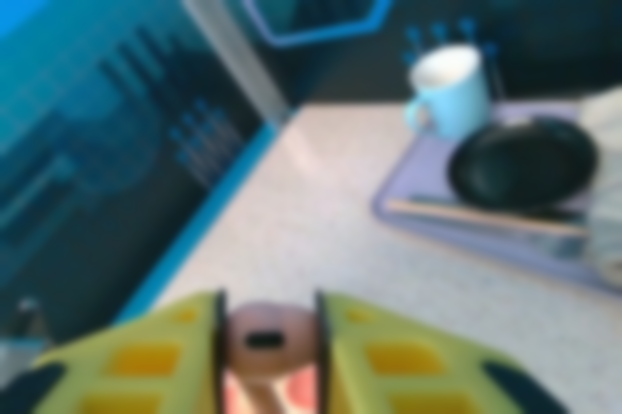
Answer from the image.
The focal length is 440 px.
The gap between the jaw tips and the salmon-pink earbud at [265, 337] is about 0.012m.
